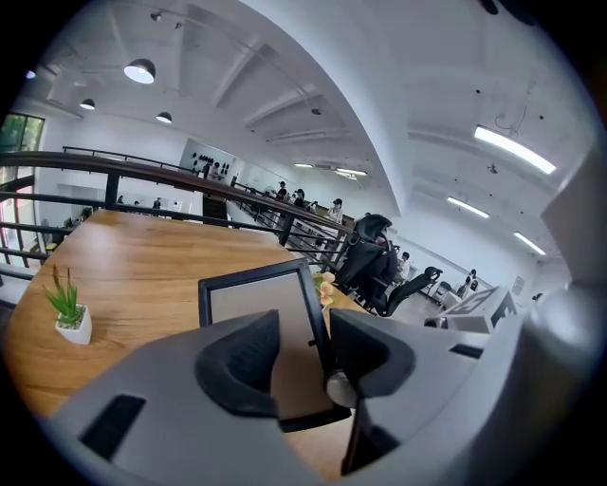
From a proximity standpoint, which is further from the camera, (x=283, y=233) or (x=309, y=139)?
(x=309, y=139)

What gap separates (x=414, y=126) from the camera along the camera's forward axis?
1901 mm

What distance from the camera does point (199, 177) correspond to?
2.171 ft

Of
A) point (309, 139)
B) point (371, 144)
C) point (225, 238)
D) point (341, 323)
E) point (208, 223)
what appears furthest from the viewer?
point (309, 139)

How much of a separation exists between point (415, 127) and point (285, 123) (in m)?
3.55

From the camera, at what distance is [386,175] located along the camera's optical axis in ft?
7.17

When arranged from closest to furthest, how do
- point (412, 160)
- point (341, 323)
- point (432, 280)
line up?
point (341, 323), point (432, 280), point (412, 160)

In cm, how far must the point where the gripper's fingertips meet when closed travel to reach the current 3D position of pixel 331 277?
26.3

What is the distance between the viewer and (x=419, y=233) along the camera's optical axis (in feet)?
12.85

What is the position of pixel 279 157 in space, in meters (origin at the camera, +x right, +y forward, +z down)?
(-0.983, 5.272, -3.425)

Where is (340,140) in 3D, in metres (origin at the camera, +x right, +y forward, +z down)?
(1.072, 3.542, -2.885)

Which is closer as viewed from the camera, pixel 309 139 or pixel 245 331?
pixel 245 331

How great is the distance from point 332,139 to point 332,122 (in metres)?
0.73

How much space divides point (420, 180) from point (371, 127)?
3.40m

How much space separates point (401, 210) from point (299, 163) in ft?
13.60

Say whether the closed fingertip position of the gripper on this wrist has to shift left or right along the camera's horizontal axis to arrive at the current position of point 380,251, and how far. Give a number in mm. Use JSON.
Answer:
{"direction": "right", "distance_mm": 432}

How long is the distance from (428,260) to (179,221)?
18.636 feet

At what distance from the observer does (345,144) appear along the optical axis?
3630 mm

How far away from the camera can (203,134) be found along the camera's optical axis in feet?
11.87

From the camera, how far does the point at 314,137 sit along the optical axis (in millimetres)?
3752

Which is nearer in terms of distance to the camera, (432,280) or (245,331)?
(245,331)

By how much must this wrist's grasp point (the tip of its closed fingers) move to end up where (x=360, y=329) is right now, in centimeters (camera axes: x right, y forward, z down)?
(2.2, -4.5, -0.7)

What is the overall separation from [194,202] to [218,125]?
2931mm

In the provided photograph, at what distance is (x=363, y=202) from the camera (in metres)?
4.83

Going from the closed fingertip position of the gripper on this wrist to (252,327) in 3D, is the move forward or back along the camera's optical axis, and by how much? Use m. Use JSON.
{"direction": "back", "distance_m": 0.042}

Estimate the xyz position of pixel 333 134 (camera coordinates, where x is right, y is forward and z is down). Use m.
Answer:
(0.823, 3.369, -2.963)

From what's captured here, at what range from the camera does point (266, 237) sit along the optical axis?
93.4cm
